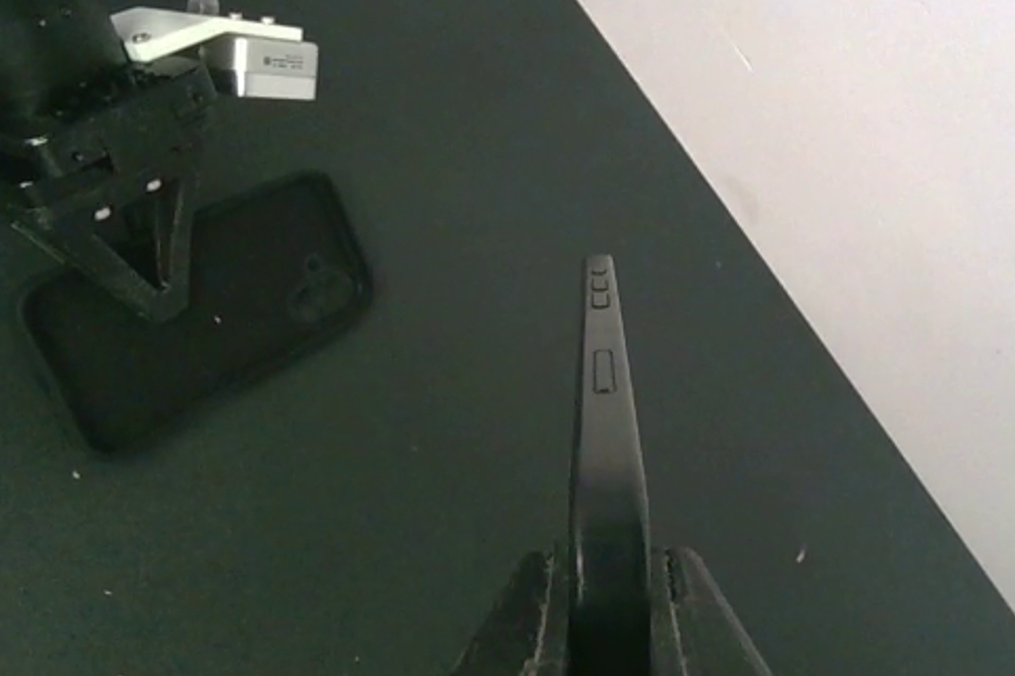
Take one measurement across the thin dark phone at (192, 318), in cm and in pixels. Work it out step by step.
Physical size ≈ 15.2 cm
Opposite edges: (40, 384), (360, 247)
Size in the image = sqrt((360 - 40)^2 + (384 - 247)^2) = 348 px
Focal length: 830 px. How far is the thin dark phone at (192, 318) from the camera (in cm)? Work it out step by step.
Depth = focal length * physical size / size in the image = 830 * 15.2 / 348 = 36.3 cm
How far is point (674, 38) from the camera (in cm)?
57.1
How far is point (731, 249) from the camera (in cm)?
58.5
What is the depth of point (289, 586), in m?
0.343
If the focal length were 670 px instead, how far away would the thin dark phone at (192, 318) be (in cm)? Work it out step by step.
Depth = focal length * physical size / size in the image = 670 * 15.2 / 348 = 29.3 cm
